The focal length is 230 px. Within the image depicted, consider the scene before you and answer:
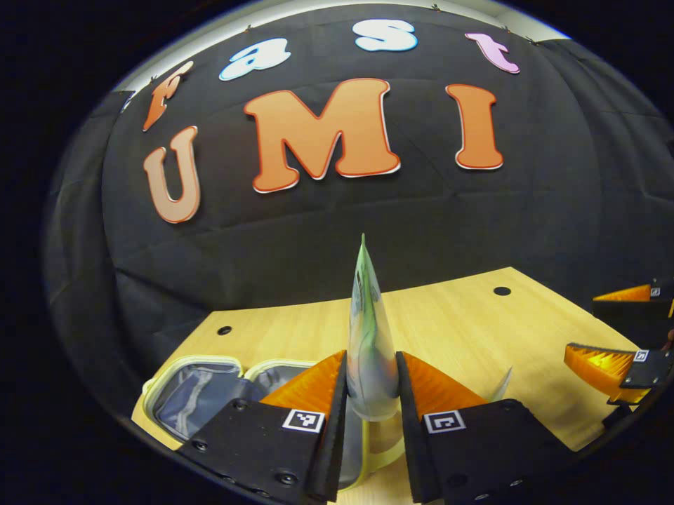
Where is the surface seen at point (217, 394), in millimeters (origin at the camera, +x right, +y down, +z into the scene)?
(-260, 316, 319)

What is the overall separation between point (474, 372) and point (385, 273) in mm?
420

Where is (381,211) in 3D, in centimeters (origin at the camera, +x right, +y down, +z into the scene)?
(11.8, -12.6, 58.7)

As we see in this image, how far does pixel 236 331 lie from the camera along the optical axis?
0.615 metres

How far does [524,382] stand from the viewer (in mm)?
223

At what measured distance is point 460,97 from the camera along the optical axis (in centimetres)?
42.3

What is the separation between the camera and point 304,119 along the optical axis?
48.8 centimetres

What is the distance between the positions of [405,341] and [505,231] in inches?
19.75

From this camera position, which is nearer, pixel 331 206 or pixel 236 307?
pixel 331 206

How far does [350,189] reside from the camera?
0.568 meters

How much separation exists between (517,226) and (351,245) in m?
0.544

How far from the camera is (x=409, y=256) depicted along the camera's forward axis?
0.638 meters

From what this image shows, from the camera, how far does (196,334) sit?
61.2 cm

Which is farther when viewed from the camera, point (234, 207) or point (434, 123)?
point (234, 207)

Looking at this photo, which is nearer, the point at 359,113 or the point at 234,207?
the point at 359,113

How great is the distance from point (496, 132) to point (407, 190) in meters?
0.362

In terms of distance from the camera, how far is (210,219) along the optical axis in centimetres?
62.1

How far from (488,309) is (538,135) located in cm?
66.2

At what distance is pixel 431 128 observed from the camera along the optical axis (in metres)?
0.478

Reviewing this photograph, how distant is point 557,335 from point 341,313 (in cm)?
58.5

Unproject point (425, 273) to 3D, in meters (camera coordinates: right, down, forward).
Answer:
(0.273, 0.076, 0.659)
